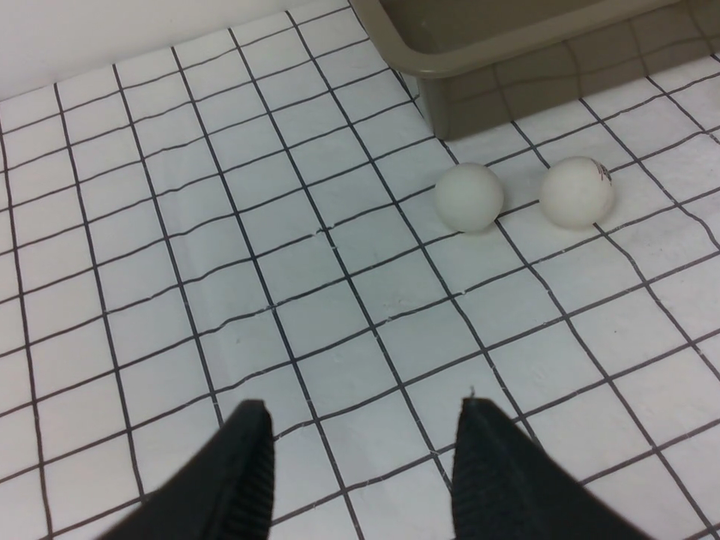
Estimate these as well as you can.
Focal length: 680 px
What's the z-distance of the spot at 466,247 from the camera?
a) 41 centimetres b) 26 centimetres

a

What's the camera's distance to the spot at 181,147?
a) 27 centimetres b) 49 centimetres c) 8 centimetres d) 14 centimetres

b

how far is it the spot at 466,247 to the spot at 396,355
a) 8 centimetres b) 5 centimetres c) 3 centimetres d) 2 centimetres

a

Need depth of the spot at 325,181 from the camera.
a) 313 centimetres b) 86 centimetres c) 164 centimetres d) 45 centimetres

d

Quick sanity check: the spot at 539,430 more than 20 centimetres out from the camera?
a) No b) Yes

b

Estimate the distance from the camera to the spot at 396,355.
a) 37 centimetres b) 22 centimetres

a

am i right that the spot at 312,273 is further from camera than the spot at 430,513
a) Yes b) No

a

